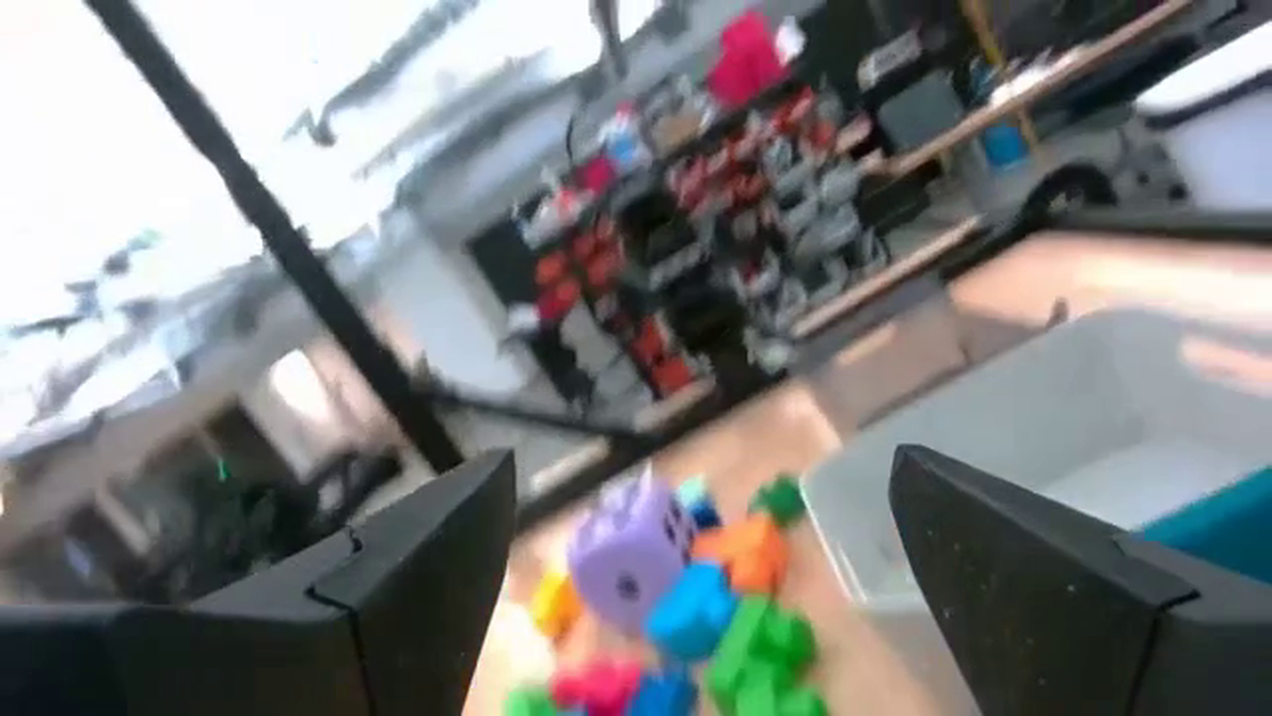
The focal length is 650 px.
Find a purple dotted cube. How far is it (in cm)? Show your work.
Pixel: (629, 547)
Opposite edges: (590, 608), (670, 492)
Apparent size = sqrt((670 - 590)**2 + (608 - 492)**2) = 141 px
Physical size ~ 10.3 cm
Depth = focal length * physical size / apparent size = 650 * 10.3 / 141 = 47.5 cm
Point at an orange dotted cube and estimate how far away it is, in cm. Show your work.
Pixel: (744, 545)
Opposite edges: (694, 553), (786, 553)
Apparent size = 786 - 694 = 92 px
Physical size ~ 6.3 cm
Depth = focal length * physical size / apparent size = 650 * 6.3 / 92 = 44.5 cm
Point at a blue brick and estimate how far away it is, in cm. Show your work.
Pixel: (686, 625)
Opposite edges: (668, 654), (720, 567)
Apparent size = sqrt((720 - 668)**2 + (654 - 567)**2) = 101 px
Physical size ~ 6.2 cm
Depth = focal length * physical size / apparent size = 650 * 6.2 / 101 = 39.9 cm
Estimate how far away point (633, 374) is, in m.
3.013
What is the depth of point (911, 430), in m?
0.383
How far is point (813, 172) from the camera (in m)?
2.243
